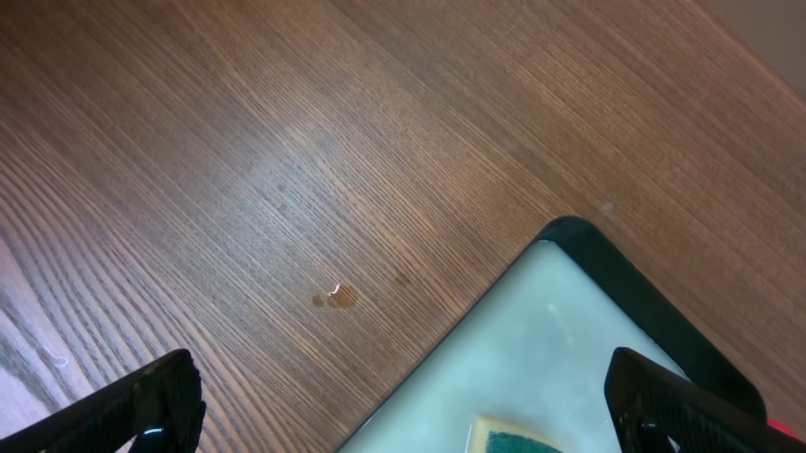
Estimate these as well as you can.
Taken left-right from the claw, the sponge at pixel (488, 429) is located 5 centimeters to the right.
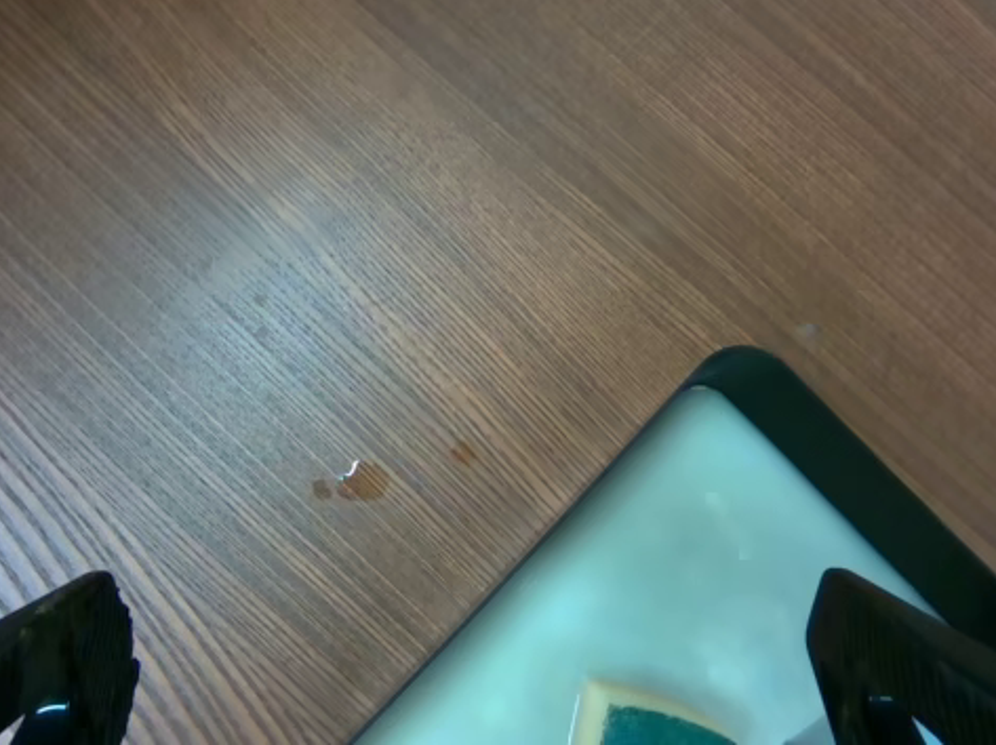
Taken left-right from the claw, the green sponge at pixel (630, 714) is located 6 centimeters to the right.
